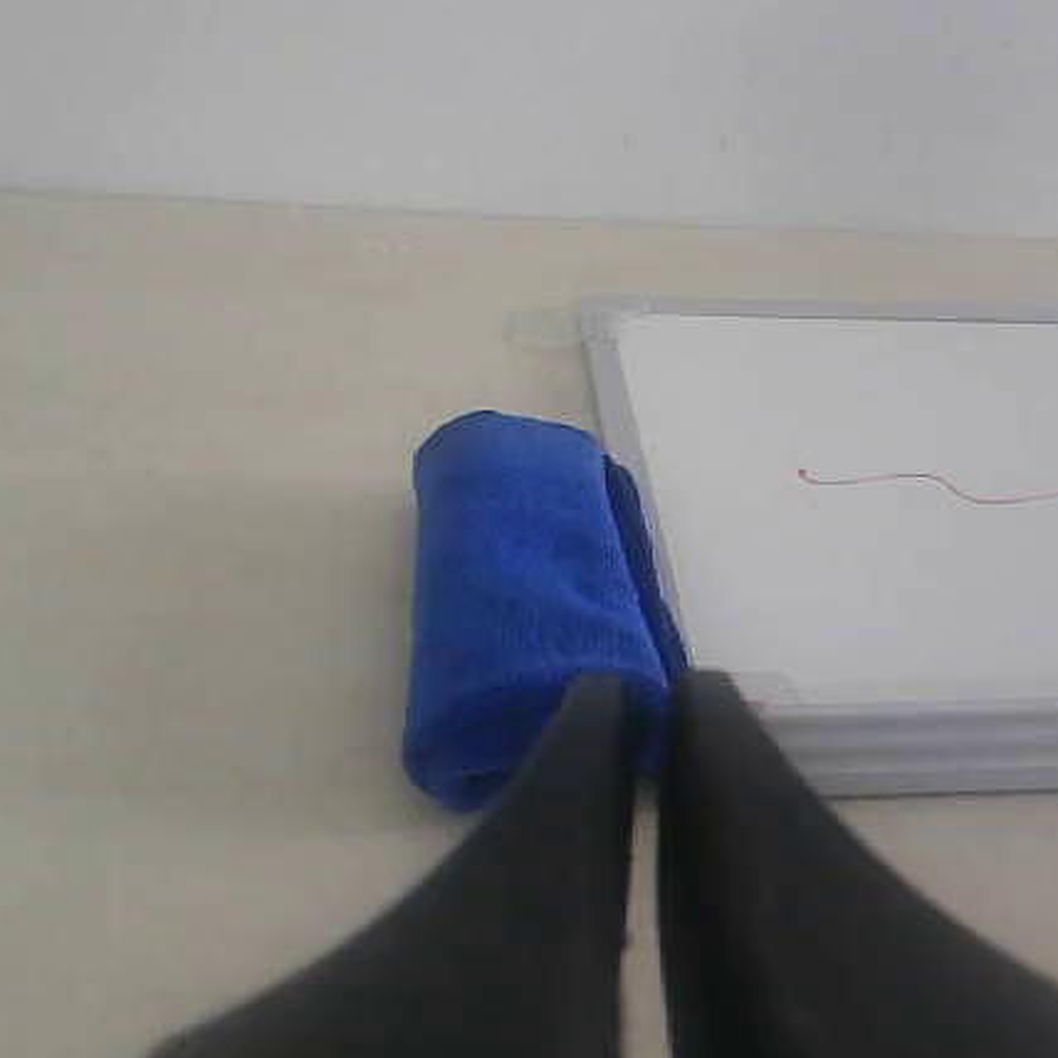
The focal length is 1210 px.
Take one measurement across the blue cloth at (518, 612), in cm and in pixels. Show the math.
Real size ~ 8.4 cm
Edge pixels: (411, 609), (673, 618)
Size in the image = sqrt((673 - 411)**2 + (618 - 609)**2) = 262 px
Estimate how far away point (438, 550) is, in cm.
37.4
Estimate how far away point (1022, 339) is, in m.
0.597
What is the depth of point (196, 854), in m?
0.313
